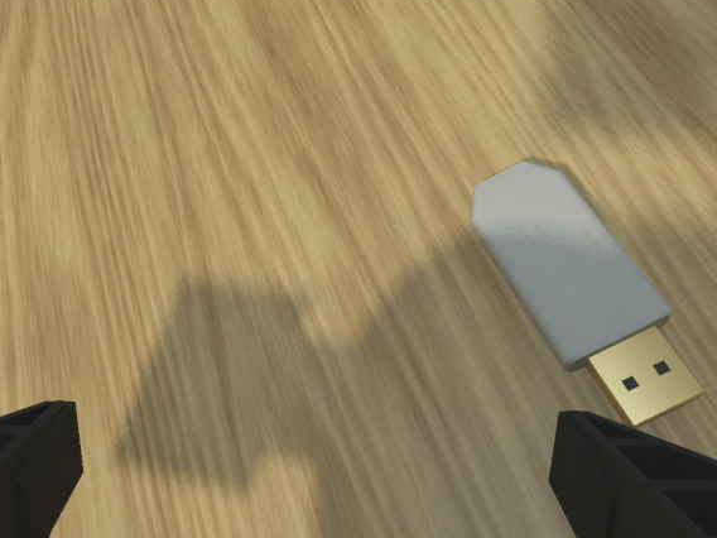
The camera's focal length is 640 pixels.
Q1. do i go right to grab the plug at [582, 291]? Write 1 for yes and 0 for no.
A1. 1

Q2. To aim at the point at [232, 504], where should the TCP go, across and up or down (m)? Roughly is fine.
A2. 0.01 meters to the left / 0.02 meters down

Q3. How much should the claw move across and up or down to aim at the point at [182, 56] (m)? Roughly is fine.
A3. 0.04 meters to the left / 0.05 meters up

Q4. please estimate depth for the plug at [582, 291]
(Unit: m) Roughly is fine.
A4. 0.10 meters

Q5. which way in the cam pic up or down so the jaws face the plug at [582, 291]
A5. up

